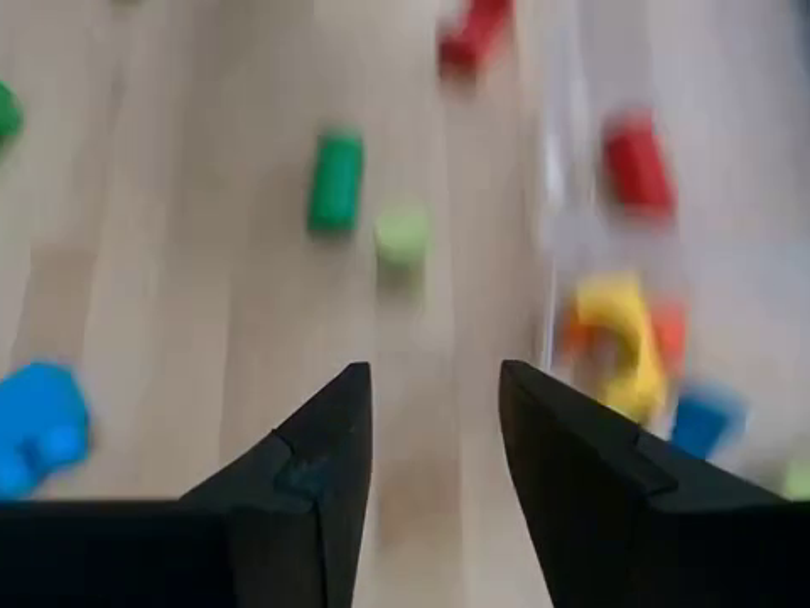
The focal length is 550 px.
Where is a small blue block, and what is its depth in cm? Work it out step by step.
Position in the image: (709, 419)
Edge pixels: (675, 416), (737, 430)
Size in the image = √((737 − 675)² + (430 − 416)²) = 64 px
Real size ≈ 3.1 cm
Depth = focal length × real size / size in the image = 550 × 3.1 / 64 = 26.6 cm
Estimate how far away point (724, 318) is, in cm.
32.3
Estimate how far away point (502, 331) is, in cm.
33.4
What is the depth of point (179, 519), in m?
0.035
